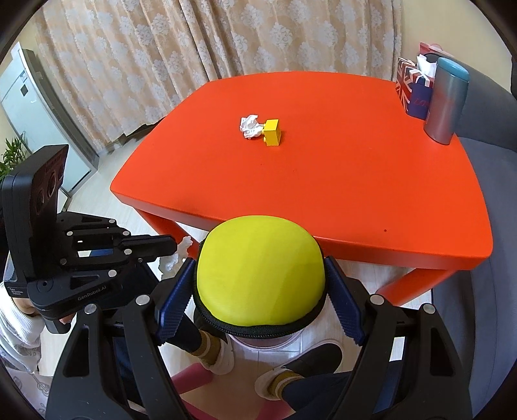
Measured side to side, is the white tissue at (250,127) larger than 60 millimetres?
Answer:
Nope.
